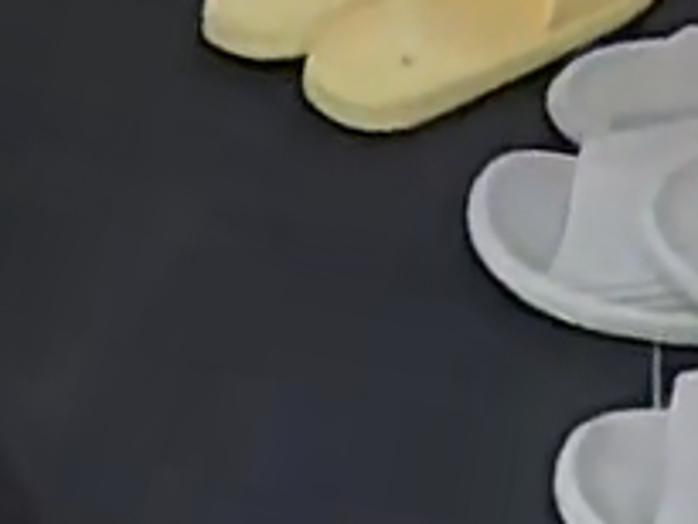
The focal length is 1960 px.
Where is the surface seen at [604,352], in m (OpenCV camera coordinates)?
(0.123, 0.044, 0.938)

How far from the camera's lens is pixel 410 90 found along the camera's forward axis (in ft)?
3.639

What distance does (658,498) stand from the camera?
80.5cm

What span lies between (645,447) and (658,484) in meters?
0.034

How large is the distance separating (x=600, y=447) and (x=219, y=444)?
209 mm

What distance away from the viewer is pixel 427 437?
952 mm

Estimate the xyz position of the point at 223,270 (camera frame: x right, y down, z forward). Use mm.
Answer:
(-64, 4, 1019)

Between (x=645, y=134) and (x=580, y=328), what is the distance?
0.114 meters

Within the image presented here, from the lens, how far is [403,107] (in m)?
1.112

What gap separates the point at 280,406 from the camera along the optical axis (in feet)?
3.206

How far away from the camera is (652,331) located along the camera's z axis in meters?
0.933

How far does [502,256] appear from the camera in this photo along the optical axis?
0.970 meters

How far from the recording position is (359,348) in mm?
986

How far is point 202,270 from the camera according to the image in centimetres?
102.3

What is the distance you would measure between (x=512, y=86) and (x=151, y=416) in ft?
0.960

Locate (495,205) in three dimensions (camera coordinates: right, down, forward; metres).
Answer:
(0.074, -0.028, 0.988)
